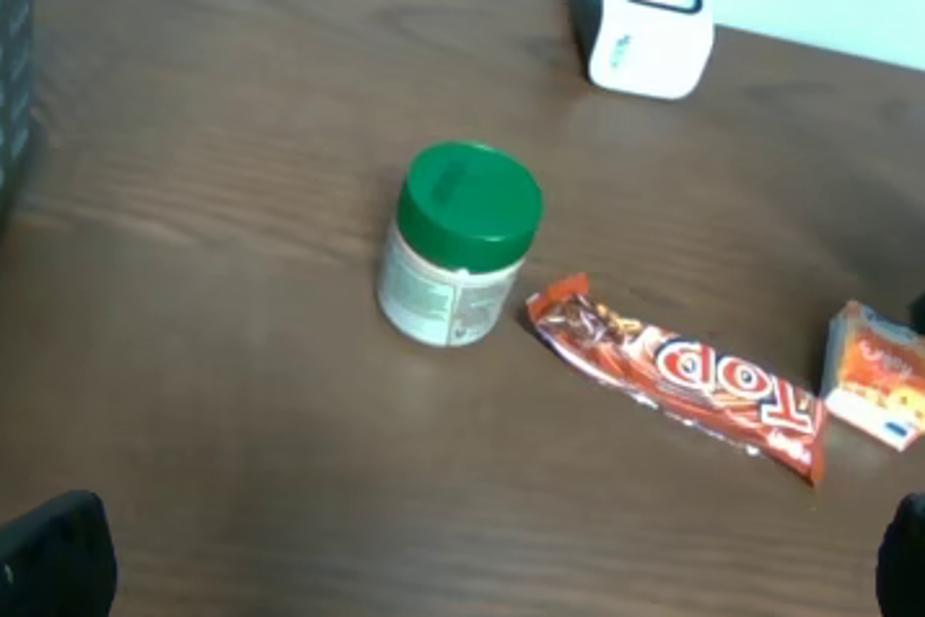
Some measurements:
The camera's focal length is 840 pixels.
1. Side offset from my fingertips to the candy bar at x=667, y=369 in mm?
right by 90
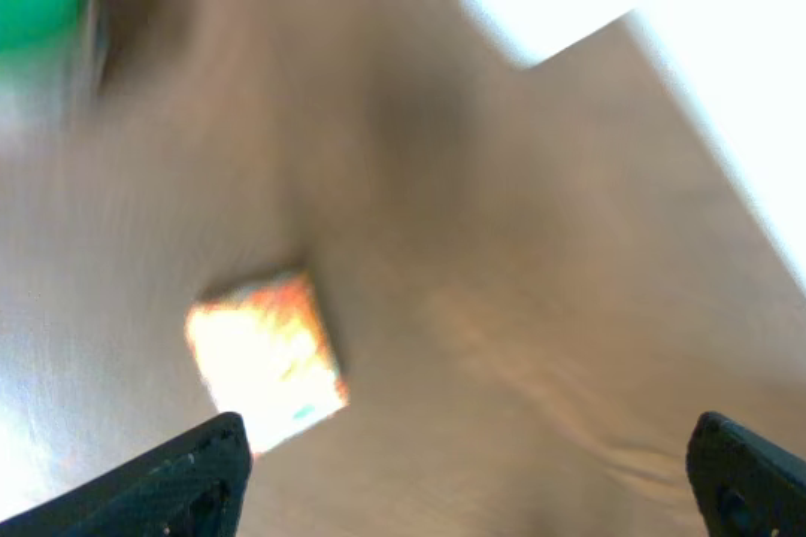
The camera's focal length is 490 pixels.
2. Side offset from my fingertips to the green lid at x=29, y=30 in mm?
left by 137
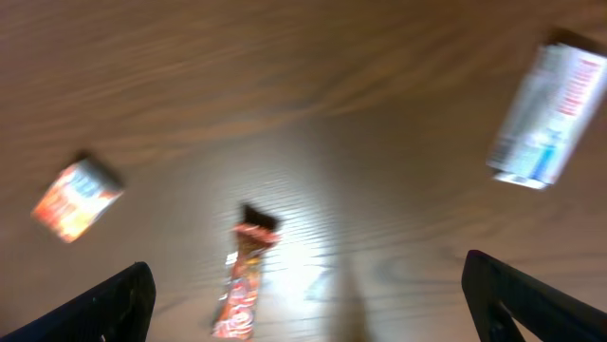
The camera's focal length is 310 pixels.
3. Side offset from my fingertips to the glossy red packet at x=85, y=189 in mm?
left by 223
